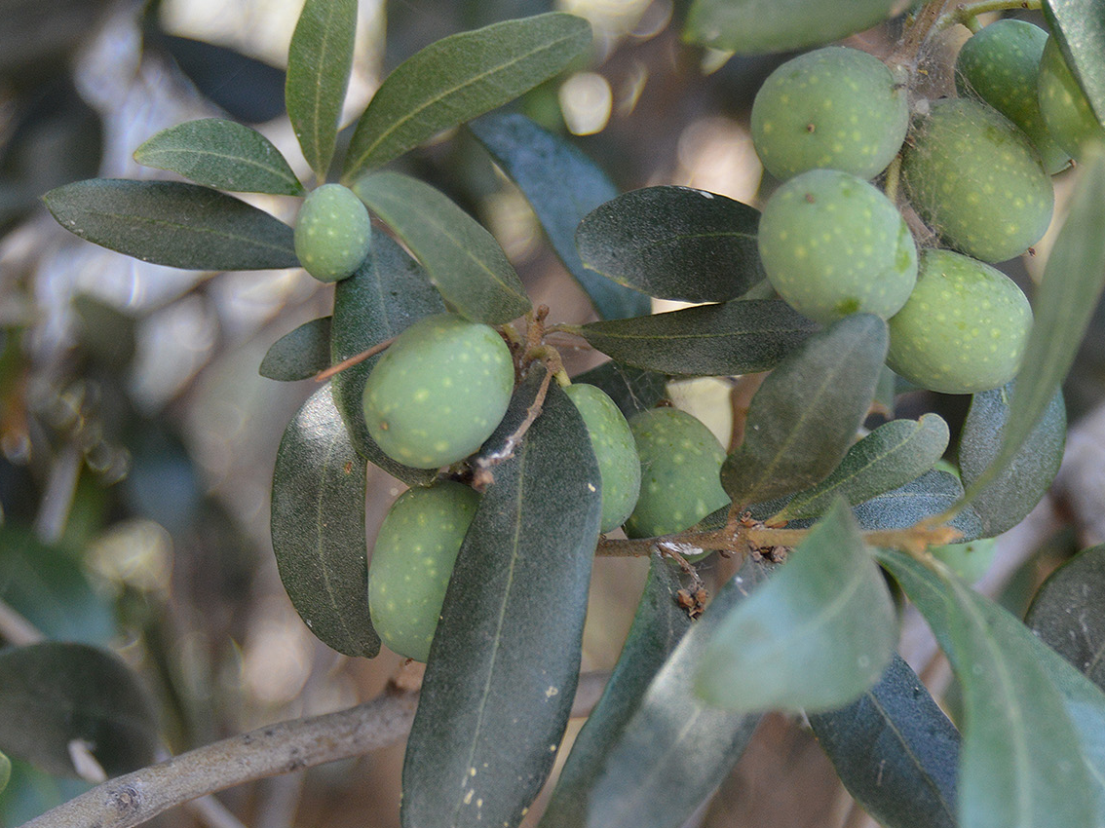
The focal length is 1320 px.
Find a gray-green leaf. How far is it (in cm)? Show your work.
Pixel: (323, 526)
Opposite edges: (310, 397), (345, 655)
Span in pixels = √((345 - 310)² + (655 - 397)²) = 260 px
Physical span ≈ 3.4 cm
Distance from the camera = focal length × physical span / span in pixels = 1320 × 3.4 / 260 = 17.3 cm
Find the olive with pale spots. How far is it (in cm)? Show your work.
Pixel: (416, 563)
Opposite edges: (392, 650), (440, 482)
Span in pixels = √((440 - 392)² + (650 - 482)²) = 175 px
Physical span ≈ 2.1 cm
Distance from the camera = focal length × physical span / span in pixels = 1320 × 2.1 / 175 = 15.8 cm
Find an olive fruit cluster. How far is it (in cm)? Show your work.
Pixel: (941, 184)
Opposite edges: (890, 364), (982, 28)
Span in pixels = √((982 - 890)² + (364 - 28)²) = 348 px
Physical span ≈ 4.1 cm
Distance from the camera = focal length × physical span / span in pixels = 1320 × 4.1 / 348 = 15.6 cm
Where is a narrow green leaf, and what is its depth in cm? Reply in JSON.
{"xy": [506, 646], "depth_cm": 15.0}
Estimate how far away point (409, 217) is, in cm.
14.0
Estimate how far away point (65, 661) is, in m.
0.219
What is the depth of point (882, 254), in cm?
14.5
